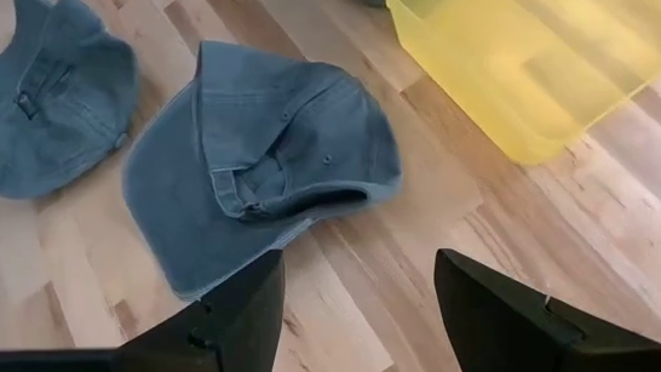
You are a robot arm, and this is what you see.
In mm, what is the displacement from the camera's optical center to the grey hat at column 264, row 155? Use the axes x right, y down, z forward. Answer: (-57, -38, 343)
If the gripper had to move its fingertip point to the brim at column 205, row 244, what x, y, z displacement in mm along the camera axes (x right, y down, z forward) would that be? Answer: (-114, 19, 215)
